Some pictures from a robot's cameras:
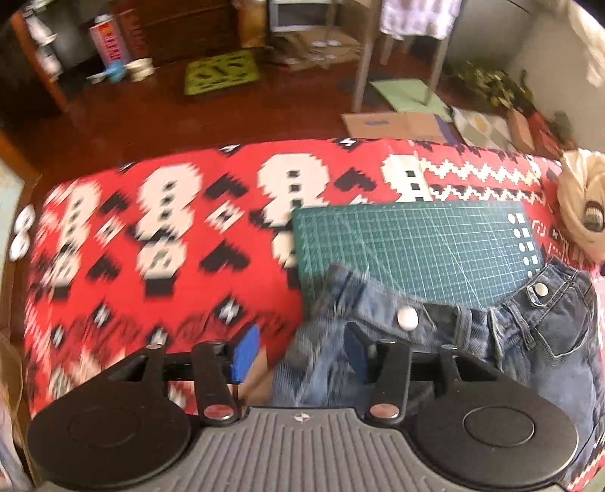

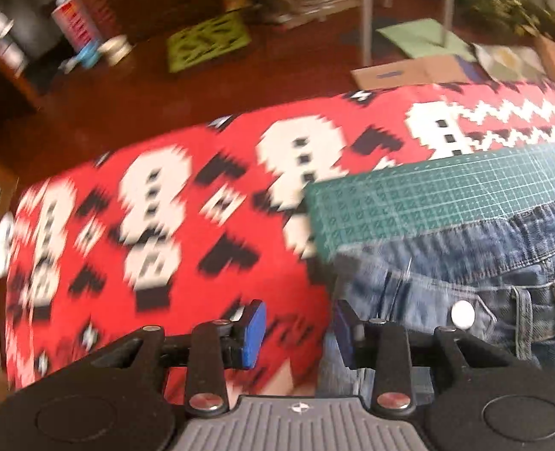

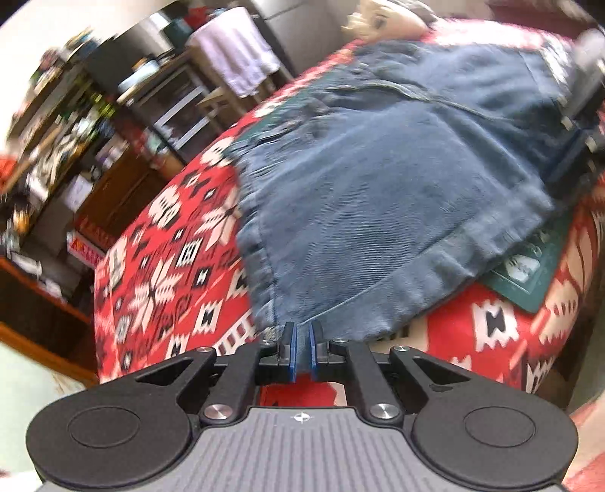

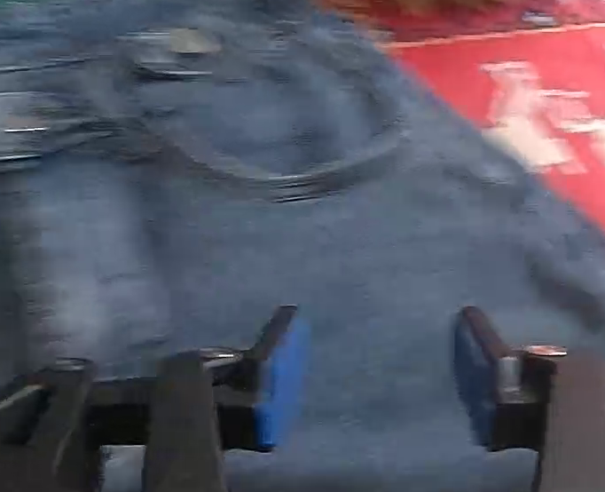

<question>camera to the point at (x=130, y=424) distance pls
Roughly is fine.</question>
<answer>I'd say 9 cm.</answer>
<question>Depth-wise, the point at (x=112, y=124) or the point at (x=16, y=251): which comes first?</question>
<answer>The point at (x=16, y=251) is in front.</answer>
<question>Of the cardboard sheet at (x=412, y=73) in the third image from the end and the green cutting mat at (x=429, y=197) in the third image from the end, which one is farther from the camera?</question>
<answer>The cardboard sheet, by depth.</answer>
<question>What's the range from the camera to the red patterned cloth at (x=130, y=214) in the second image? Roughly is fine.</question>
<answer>The red patterned cloth at (x=130, y=214) in the second image sits about 25 cm away.</answer>
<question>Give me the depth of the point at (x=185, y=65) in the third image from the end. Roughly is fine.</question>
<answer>Estimated at 105 cm.</answer>
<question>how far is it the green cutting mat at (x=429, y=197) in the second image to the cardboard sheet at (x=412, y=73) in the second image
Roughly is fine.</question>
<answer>Approximately 94 cm.</answer>
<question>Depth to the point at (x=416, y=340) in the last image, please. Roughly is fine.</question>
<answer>24 cm.</answer>
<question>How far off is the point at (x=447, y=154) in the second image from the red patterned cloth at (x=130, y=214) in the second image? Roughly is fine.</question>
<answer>Estimated: 27 cm.</answer>
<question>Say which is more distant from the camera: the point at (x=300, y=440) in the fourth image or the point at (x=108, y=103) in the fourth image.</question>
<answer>The point at (x=108, y=103) in the fourth image sits farther back.</answer>
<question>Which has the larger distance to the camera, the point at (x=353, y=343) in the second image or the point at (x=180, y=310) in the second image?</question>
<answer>The point at (x=180, y=310) in the second image sits farther back.</answer>
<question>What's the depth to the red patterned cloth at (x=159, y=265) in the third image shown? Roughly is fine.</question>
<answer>About 32 cm from the camera.</answer>
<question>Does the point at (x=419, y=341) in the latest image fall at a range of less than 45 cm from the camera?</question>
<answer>yes</answer>
